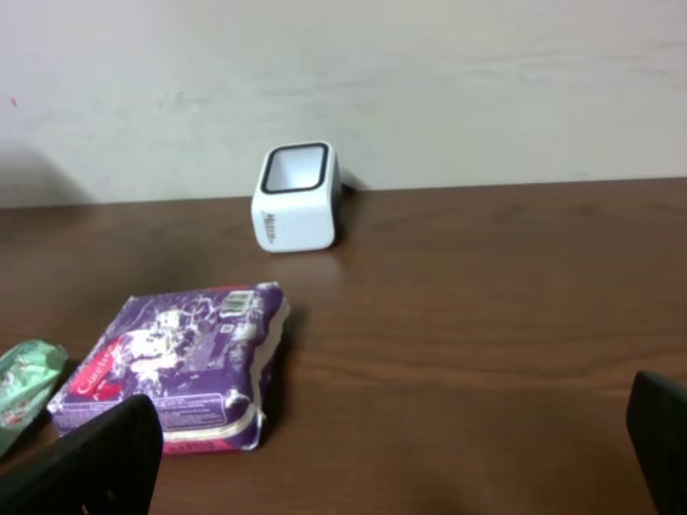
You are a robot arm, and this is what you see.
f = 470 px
true distance pixel (x=209, y=445) to pixel (x=544, y=435): 8 in
pixel (x=40, y=20) distance from lens: 25 in
pixel (x=241, y=361) to pixel (x=130, y=437) dist: 8 in
pixel (x=148, y=149) depth (from camera): 27 in
range to pixel (x=544, y=435): 11 in
closest to lens, pixel (x=209, y=445) or pixel (x=584, y=319): pixel (x=209, y=445)
camera range gap pixel (x=241, y=361) over pixel (x=130, y=437): 8 in
